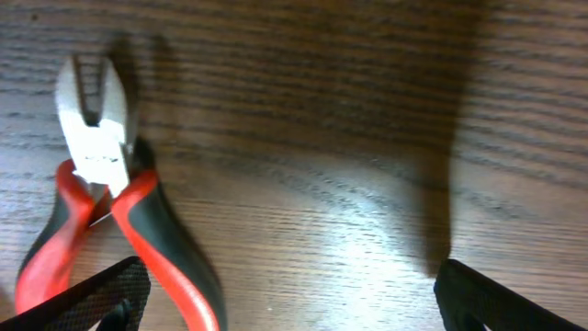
### Please estimate the fingertips' distance from the pliers seen at 96,176.
Around 6.1 centimetres, I'd say.

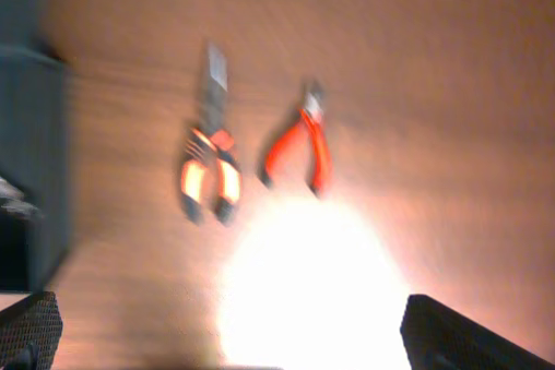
### Please estimate the fingertips' distance from the pliers seen at 210,141.
Around 26.2 centimetres, I'd say.

